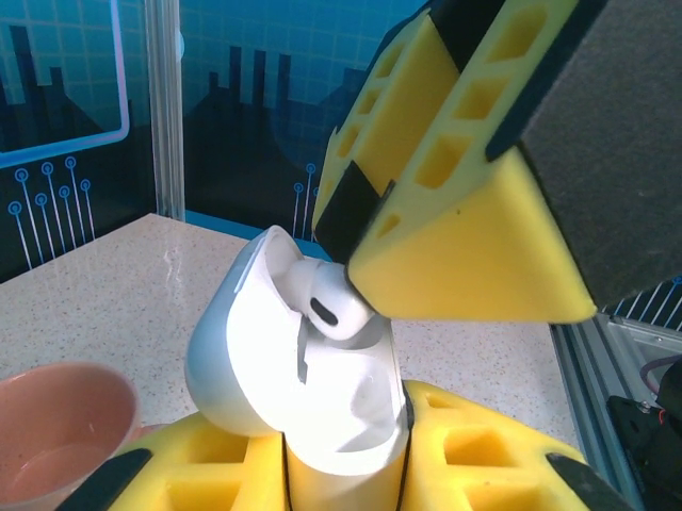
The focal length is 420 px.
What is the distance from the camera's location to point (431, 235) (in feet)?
0.214

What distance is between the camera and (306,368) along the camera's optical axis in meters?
0.078

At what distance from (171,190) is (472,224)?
2.631ft

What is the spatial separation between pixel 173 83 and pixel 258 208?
0.253 m

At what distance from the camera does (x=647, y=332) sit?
625 millimetres

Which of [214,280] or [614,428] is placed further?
[214,280]

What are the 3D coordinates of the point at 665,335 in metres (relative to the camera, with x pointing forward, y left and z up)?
(0.625, -0.495, -0.124)

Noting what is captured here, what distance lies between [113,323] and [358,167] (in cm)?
48.6

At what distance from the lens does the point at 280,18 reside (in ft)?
2.050

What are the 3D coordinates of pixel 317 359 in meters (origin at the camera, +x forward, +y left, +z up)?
(0.081, 0.005, -0.020)

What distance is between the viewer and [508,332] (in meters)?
0.583

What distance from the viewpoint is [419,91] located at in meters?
0.101

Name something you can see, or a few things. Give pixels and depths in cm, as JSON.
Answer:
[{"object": "white charging case", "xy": [256, 367], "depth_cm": 6.8}]

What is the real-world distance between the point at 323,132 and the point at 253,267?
63.5 centimetres

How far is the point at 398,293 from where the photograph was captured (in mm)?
78

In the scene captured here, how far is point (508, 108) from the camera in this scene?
57 mm

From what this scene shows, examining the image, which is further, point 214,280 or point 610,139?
point 214,280

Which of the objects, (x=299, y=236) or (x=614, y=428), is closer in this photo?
(x=614, y=428)
